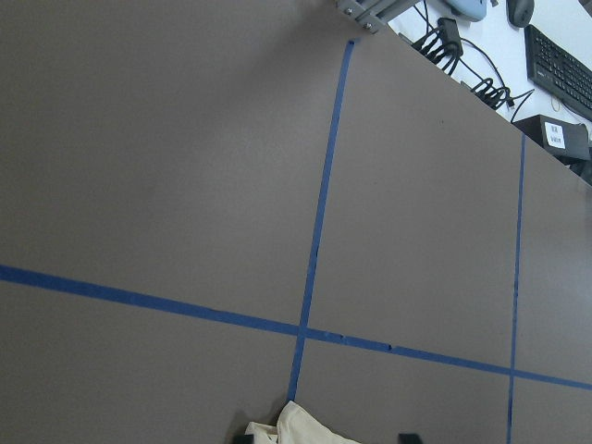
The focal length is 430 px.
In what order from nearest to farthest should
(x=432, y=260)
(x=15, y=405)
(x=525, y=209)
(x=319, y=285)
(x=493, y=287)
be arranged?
(x=15, y=405) < (x=319, y=285) < (x=432, y=260) < (x=493, y=287) < (x=525, y=209)

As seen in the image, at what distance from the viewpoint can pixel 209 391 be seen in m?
0.361

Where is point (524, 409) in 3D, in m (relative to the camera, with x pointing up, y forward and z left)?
(-0.280, 0.648, -0.345)

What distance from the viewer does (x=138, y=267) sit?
339 mm

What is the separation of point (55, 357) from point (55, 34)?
0.239 m

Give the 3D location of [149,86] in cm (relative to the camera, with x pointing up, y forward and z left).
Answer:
(11.7, 36.4, 12.5)

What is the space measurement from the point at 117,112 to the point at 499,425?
0.626m

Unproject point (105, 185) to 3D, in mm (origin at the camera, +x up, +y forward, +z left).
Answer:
(30, 333, 148)

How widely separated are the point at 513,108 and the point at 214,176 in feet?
2.674

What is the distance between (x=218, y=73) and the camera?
40.5 centimetres

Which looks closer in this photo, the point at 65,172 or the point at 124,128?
the point at 65,172

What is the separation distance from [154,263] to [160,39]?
195mm

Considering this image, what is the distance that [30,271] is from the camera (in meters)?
0.297

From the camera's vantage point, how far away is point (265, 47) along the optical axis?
0.441 meters

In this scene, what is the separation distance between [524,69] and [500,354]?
71.2cm

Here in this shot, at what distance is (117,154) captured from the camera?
0.342 metres

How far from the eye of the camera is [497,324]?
63.0 centimetres

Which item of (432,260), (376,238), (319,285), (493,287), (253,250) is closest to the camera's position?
(253,250)

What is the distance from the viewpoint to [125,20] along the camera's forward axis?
35.9 centimetres

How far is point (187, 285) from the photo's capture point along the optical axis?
1.184 ft

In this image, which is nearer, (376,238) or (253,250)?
(253,250)

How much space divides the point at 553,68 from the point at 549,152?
321mm

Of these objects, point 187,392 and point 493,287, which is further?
point 493,287
